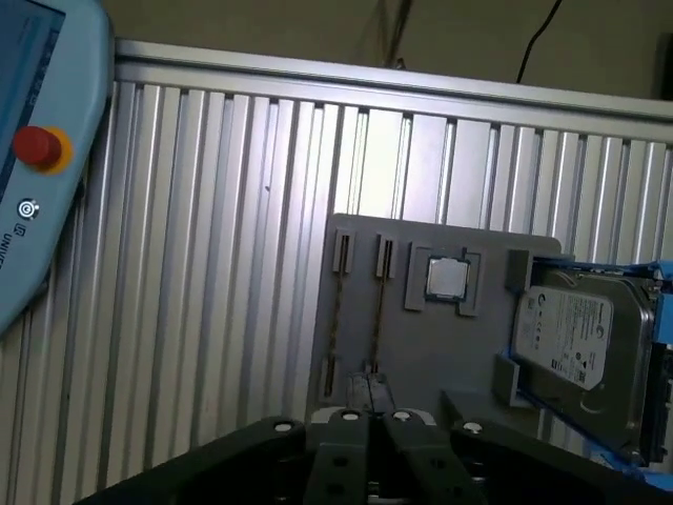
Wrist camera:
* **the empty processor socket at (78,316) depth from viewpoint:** Not in the image
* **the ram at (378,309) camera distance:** 361 mm
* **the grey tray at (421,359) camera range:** 363 mm
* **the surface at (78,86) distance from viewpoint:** 320 mm
